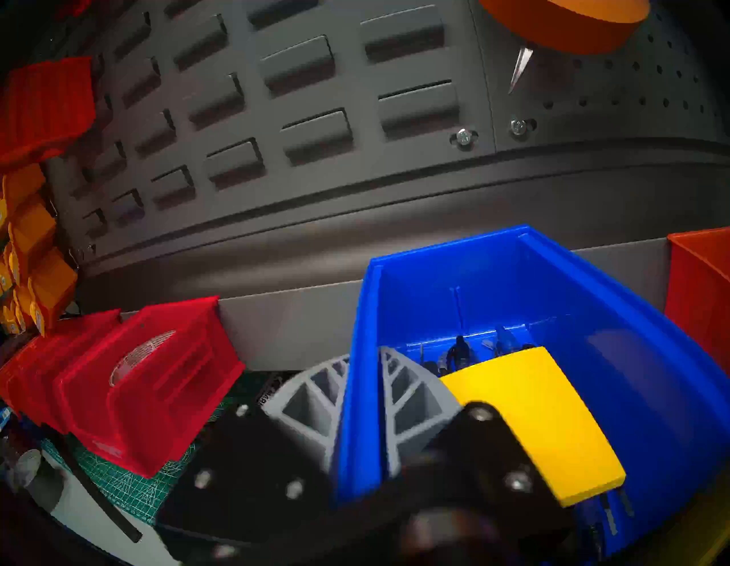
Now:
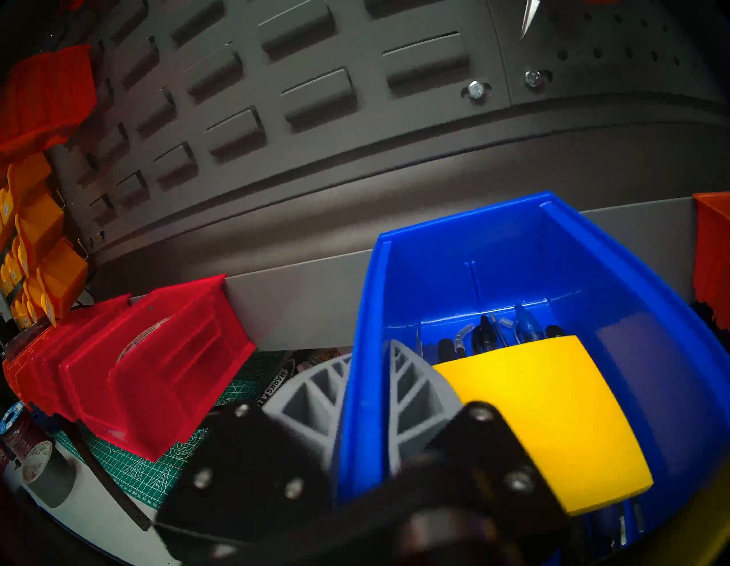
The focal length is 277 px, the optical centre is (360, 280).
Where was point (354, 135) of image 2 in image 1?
[349, 172]
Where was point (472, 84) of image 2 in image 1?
[461, 131]
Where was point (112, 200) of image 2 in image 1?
[105, 215]
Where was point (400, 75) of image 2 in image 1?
[394, 120]
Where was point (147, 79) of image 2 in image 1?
[148, 100]
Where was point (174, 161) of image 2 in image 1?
[172, 183]
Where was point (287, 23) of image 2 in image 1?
[289, 60]
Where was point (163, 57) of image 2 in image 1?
[165, 80]
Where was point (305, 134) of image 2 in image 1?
[303, 167]
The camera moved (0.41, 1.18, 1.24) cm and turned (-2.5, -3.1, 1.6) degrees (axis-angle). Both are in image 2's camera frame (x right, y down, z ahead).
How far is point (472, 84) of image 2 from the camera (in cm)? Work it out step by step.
Same point in image 1: (461, 131)
Lens distortion: too large to triangulate
Depth ~ 15.3 cm
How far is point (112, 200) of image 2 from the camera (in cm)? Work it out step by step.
Same point in image 1: (105, 215)
Lens distortion: too large to triangulate
Depth ~ 26.2 cm
